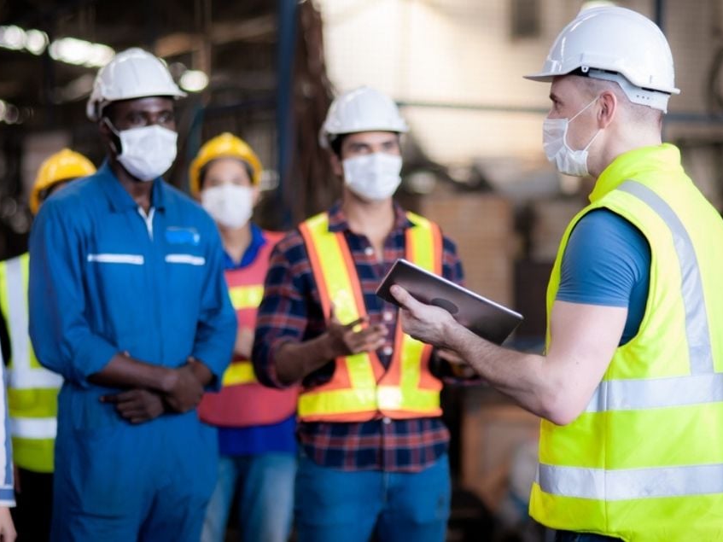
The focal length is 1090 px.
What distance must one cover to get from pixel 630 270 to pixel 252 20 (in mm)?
13899

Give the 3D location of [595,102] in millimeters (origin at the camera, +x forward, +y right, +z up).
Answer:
(2680, 570, 410)

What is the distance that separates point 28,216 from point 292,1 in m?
6.73

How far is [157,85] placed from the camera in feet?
12.3

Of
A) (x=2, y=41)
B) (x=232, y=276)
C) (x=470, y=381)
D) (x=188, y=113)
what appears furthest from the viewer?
(x=2, y=41)

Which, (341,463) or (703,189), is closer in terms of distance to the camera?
(341,463)

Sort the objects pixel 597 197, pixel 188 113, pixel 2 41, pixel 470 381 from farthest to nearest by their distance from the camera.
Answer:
pixel 2 41, pixel 188 113, pixel 470 381, pixel 597 197

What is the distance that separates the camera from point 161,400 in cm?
357

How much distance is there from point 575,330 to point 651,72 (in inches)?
26.8

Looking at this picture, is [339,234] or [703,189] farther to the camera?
[703,189]

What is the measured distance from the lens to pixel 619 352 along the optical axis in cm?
249

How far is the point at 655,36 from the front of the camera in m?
2.67

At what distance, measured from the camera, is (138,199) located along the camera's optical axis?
3812 millimetres

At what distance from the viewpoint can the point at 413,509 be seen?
3676mm

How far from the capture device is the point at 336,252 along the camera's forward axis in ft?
12.7

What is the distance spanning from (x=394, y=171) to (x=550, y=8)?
19.0 feet

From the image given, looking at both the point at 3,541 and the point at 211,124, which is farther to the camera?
the point at 211,124

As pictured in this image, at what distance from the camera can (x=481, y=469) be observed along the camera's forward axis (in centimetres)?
712

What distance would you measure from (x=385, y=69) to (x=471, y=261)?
5.07 feet

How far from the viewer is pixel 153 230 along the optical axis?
3.74 m

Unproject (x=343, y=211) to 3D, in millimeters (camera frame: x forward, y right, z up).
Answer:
(4059, -67, 222)

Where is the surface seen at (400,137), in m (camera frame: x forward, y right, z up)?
(4.47, 0.16, 0.54)

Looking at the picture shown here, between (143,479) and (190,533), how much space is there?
29 cm
